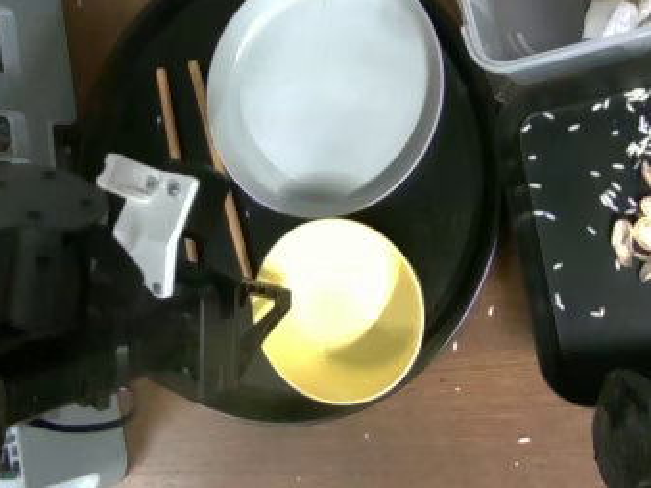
[INFO] the yellow bowl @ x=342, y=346 distance (gripper tips): 36.4 cm
